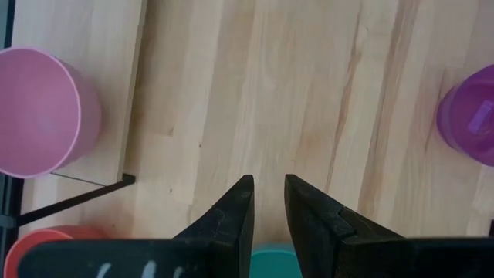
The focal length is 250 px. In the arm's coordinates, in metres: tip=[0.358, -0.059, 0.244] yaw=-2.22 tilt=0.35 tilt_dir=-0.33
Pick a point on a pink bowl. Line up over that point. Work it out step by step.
Pink bowl: at (50, 109)
Where the gripper would land: (277, 152)
Gap right in the image ~ -0.309 m
Gap up in the image ~ 0.062 m
Image right, in the arm's axes = (cos(yaw), sin(yaw)) = (cos(-2.22), sin(-2.22)) = (-0.605, -0.797)
Image up, in the arm's axes = (-sin(yaw), cos(yaw)) = (0.797, -0.605)
Move = gap right * image right + gap up * image up = -0.309 * (-0.605, -0.797) + 0.062 * (0.797, -0.605) = (0.236, 0.209) m
New position = tip + move = (0.358, -0.059) + (0.236, 0.209) = (0.594, 0.150) m
Length of the move = sqrt(0.236**2 + 0.209**2) = 0.315 m
Already lined up (within 0.02 m)? 0.315 >= 0.02, so no
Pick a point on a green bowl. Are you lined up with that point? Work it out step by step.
Green bowl: at (273, 259)
Where the gripper would land: (277, 152)
Gap right in the image ~ -0.005 m
Gap up in the image ~ -0.152 m
Image right, in the arm's axes = (cos(yaw), sin(yaw)) = (cos(-2.22), sin(-2.22)) = (-0.605, -0.797)
Image up, in the arm's axes = (-sin(yaw), cos(yaw)) = (0.797, -0.605)
Move = gap right * image right + gap up * image up = -0.005 * (-0.605, -0.797) + (-0.152) * (0.797, -0.605) = (-0.118, 0.096) m
New position = tip + move = (0.358, -0.059) + (-0.118, 0.096) = (0.240, 0.037) m
Length of the move = sqrt((-0.118)**2 + 0.096**2) = 0.152 m
Lined up (within 0.02 m)? 0.152 >= 0.02, so no
